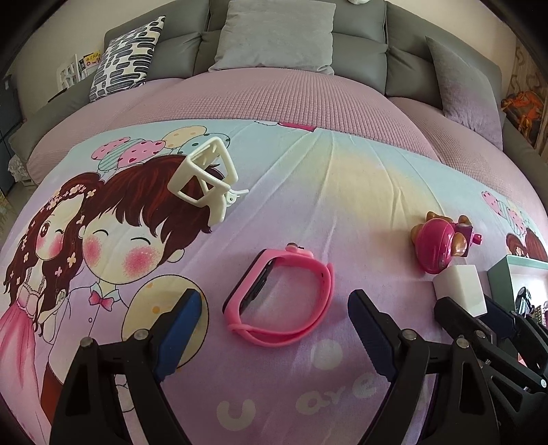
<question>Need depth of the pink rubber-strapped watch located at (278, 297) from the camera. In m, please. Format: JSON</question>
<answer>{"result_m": 0.121}</answer>
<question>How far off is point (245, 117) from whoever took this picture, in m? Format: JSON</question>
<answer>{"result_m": 0.285}</answer>
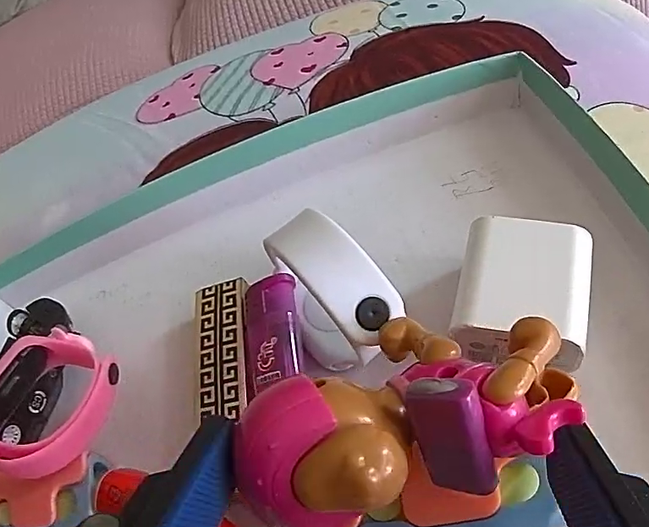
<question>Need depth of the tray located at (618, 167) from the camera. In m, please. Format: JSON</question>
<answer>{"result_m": 0.168}</answer>
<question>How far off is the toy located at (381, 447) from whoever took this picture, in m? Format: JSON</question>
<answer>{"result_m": 0.094}</answer>
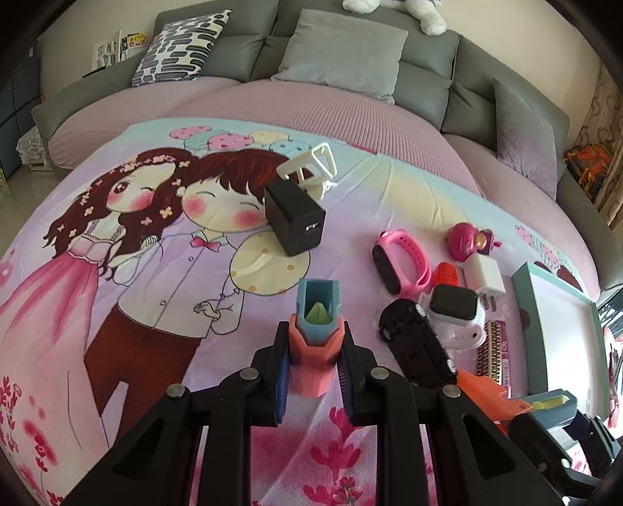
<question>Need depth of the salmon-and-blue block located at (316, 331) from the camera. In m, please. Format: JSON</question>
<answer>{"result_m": 0.095}</answer>
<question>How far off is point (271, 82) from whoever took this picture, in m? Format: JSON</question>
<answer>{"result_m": 0.568}</answer>
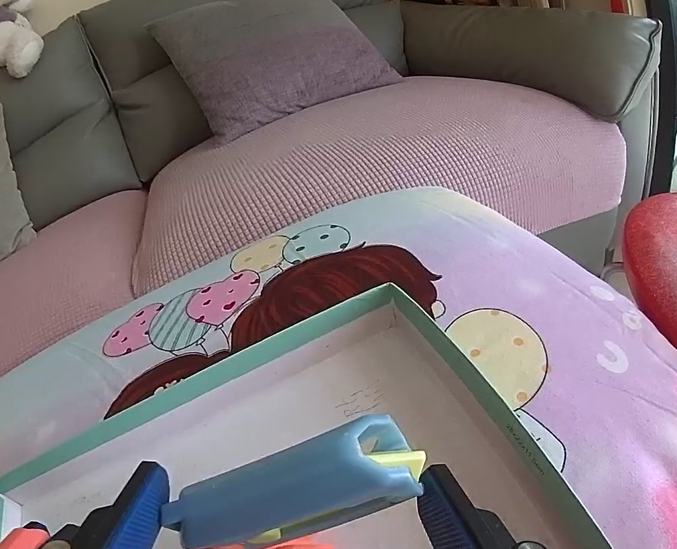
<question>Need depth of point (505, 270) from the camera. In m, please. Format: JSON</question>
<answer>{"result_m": 0.259}</answer>
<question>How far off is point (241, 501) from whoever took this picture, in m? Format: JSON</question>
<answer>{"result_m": 0.088}</answer>
